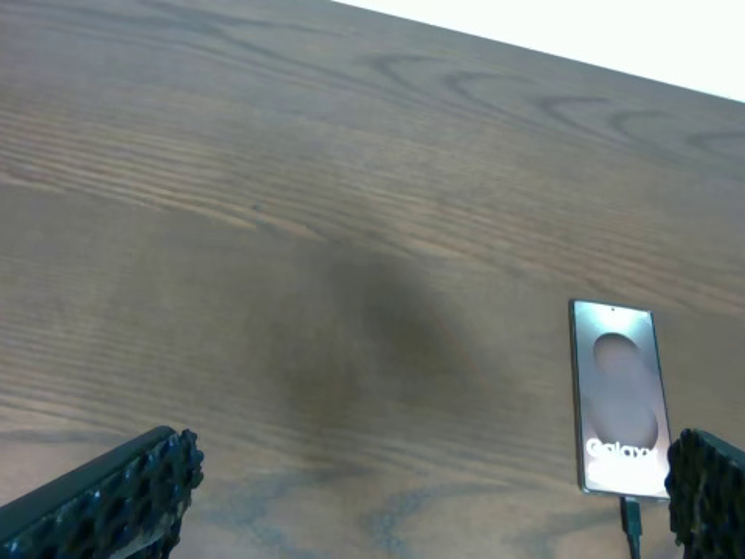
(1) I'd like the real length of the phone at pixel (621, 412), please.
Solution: approx. 6.2 inches
